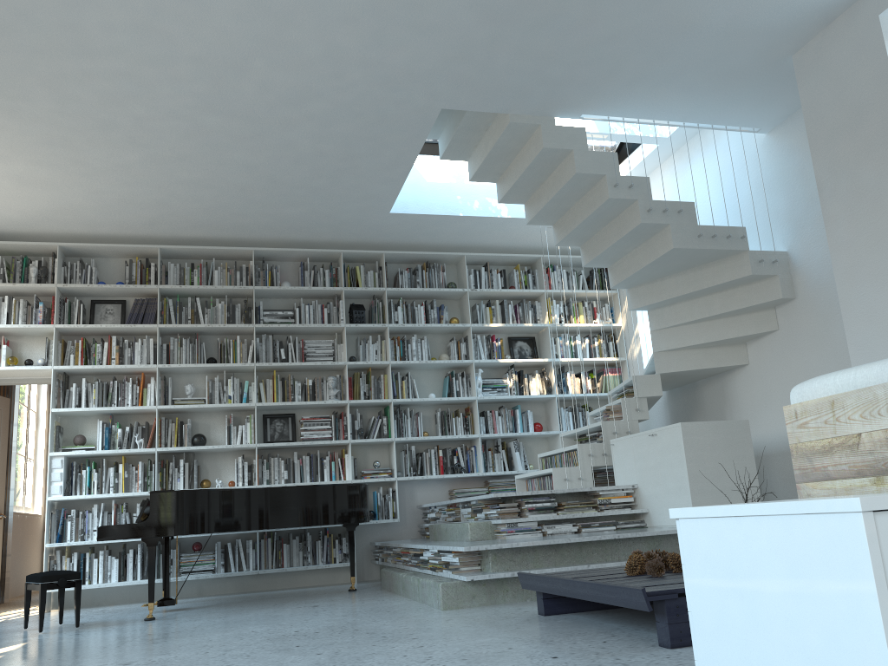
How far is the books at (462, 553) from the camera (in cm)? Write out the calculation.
Edge pixels: (439, 554), (481, 554)
True span ≈ 25.7 cm
Span in the image = 481 - 439 = 42 px
Focal length ≈ 770 px
Depth = focal length * true span / span in the image = 770 * 25.7 / 42 = 471.2 cm
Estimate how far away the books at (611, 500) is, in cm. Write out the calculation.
Edge pixels: (596, 501), (634, 499)
True span ≈ 27.6 cm
Span in the image = sqrt((634 - 596)^2 + (501 - 499)^2) = 38 px
Depth = focal length * true span / span in the image = 770 * 27.6 / 38 = 559.3 cm
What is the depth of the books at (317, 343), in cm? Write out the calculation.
Edge pixels: (305, 343), (332, 343)
True span ≈ 26.8 cm
Span in the image = 332 - 305 = 27 px
Depth = focal length * true span / span in the image = 770 * 26.8 / 27 = 764.3 cm
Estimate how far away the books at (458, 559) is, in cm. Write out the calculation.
Edge pixels: (440, 558), (481, 558)
True span ≈ 25.1 cm
Span in the image = 481 - 440 = 41 px
Depth = focal length * true span / span in the image = 770 * 25.1 / 41 = 471.4 cm
